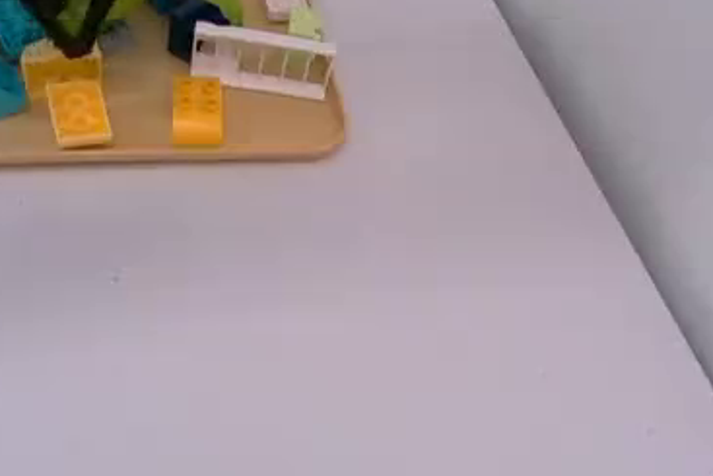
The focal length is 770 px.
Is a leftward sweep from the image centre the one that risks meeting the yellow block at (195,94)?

yes

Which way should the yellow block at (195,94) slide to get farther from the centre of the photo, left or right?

left

